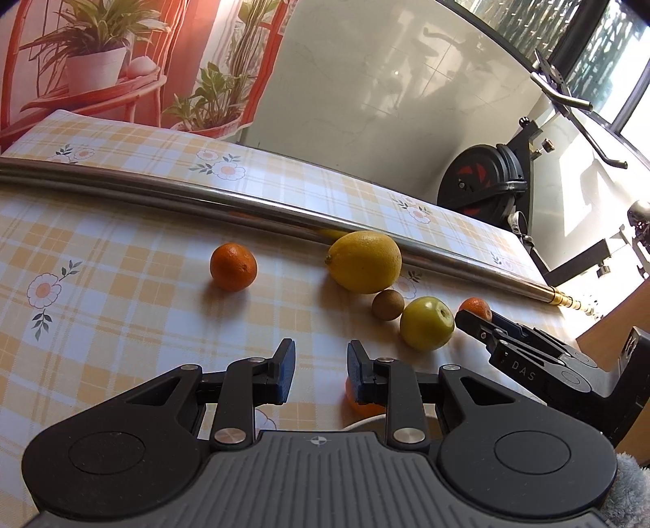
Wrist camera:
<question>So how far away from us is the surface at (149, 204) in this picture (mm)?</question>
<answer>232 mm</answer>
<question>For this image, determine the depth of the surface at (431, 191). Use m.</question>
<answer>1.567 m</answer>
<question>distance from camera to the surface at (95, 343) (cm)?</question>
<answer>15.4 cm</answer>
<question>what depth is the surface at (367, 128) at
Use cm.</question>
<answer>128.3 cm</answer>
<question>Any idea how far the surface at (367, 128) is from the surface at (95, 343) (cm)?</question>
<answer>139.0 cm</answer>
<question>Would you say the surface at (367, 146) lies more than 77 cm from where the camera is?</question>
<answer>Yes</answer>
